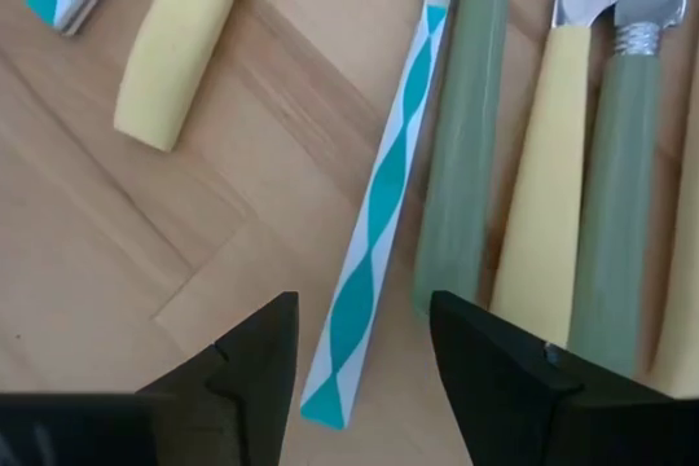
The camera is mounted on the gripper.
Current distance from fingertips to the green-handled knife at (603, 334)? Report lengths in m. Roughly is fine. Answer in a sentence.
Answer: The distance separating the green-handled knife at (603, 334) from the fingertips is 0.07 m.
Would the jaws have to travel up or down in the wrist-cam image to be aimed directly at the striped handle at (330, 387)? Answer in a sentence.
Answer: In this camera frame, the fingers aim at the striped handle at (330, 387) once they move down.
